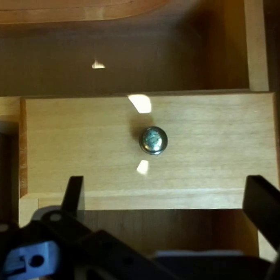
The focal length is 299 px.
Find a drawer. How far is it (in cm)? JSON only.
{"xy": [88, 151], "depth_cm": 25.4}
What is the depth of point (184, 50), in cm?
42.9
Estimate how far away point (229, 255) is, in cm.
9.6
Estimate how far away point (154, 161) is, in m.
0.254
